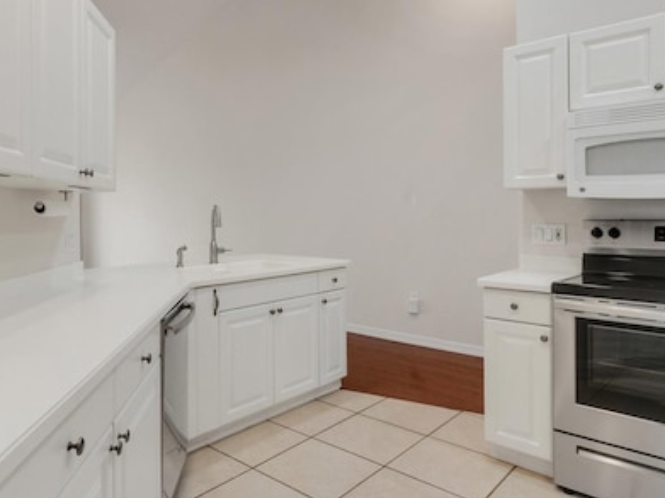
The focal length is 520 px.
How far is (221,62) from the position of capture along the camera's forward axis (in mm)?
5394

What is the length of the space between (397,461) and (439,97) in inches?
116

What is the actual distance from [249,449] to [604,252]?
2.01 metres

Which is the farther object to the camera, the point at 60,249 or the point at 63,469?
the point at 60,249

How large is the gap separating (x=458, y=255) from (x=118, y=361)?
11.6 feet

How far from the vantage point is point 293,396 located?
310 centimetres

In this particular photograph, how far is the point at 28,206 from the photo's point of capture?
2.01 metres

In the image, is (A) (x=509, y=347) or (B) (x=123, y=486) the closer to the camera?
(B) (x=123, y=486)

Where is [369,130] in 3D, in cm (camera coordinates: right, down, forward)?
(32, -109, 476)

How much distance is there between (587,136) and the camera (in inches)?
99.2

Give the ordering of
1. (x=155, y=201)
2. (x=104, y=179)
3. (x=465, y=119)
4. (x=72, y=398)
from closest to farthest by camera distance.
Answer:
1. (x=72, y=398)
2. (x=104, y=179)
3. (x=465, y=119)
4. (x=155, y=201)

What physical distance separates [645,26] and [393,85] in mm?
2375

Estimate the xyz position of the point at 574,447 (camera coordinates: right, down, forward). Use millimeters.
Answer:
(996, 831, 2412)

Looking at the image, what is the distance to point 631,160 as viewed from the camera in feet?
8.09

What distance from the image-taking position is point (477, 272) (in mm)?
4385

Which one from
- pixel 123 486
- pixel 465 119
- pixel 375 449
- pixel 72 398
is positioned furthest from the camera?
pixel 465 119

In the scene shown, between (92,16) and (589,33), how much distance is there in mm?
2271

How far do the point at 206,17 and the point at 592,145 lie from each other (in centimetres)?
425

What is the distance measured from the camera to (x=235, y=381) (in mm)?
2729

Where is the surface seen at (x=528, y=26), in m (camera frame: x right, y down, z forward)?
(1.04, -1.21, 2.90)

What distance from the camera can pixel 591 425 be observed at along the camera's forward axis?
93.2 inches

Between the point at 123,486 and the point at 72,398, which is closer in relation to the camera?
the point at 72,398

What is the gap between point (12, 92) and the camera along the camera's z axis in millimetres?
1366
